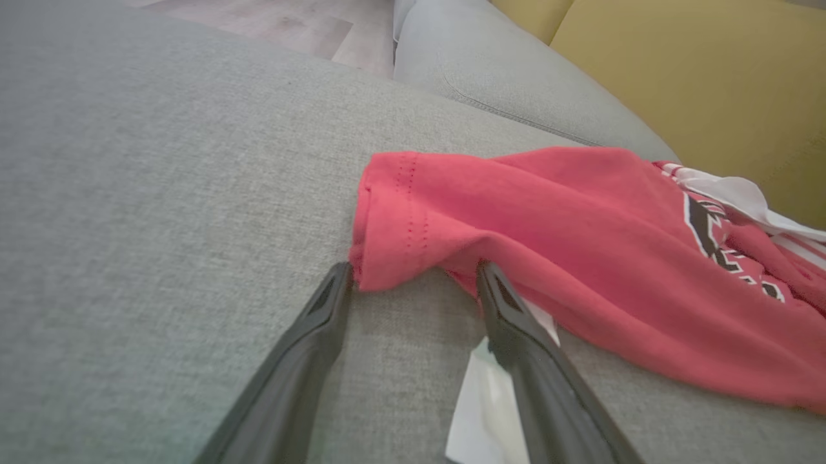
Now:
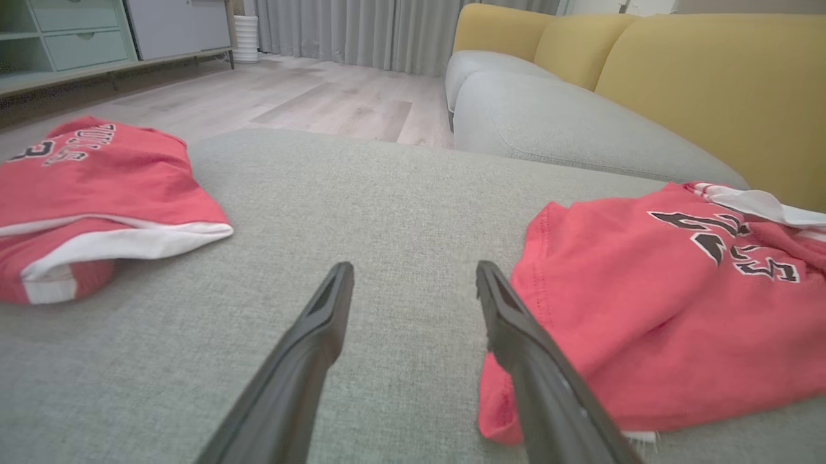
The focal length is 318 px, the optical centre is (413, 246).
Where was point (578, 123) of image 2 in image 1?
[531, 73]
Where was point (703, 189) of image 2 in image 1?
[673, 171]
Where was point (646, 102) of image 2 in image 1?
[598, 66]
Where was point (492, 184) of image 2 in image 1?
[410, 129]
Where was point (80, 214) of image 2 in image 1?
out of view
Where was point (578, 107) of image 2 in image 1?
[532, 56]
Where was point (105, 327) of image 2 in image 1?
out of view
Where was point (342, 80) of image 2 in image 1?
out of view
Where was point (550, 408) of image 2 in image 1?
on the gripper
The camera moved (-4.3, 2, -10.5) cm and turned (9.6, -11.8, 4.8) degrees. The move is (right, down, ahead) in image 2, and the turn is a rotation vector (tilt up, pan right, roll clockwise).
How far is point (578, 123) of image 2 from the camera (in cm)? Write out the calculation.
In image 1: (531, 73)
Lens distortion: small
Without the rotation = (531, 73) rotated by (-9.6, 11.8, -4.8) degrees = (586, 112)
Shift in y = 112 - 123 = -11 px
Pixels from centre = 112 - 246 = -134 px
Depth = (focal length * move down - pixels from centre * move ahead) / shift = (318 * 2 - (-134) * (-10.5)) / (-11) = (636 - 1407) / (-11) = -771 / (-11) = 70.1 cm
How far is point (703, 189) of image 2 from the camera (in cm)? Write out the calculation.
In image 1: (673, 171)
Lens distortion: too large to triangulate
Depth by eye: about 33.0 cm
